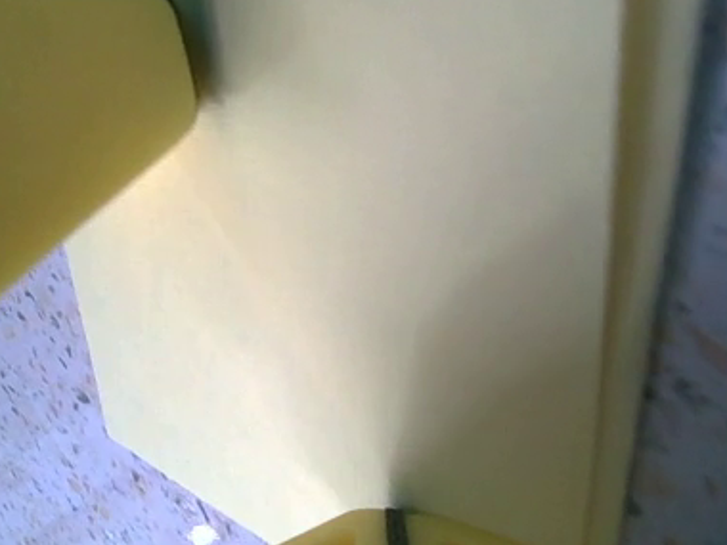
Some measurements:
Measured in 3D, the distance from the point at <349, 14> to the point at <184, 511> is 97 millimetres.
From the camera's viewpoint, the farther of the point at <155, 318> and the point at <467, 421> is the point at <155, 318>.
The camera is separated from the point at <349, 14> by 68 millimetres.
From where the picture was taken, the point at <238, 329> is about 100 millimetres away.
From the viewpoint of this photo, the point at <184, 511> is 133 millimetres away.
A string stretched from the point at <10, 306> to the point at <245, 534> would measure 68 millimetres.
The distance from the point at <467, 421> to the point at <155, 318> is 56 millimetres.
